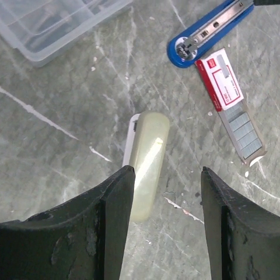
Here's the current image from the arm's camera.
Depth reading at the small white red-edged box seen at column 224, row 87?
A: 0.034 m B: 0.146 m C: 0.071 m D: 0.303 m
D
For the next grasp on the small white red-edged box seen at column 224, row 87, shift left or shift right?
A: left B: right
B
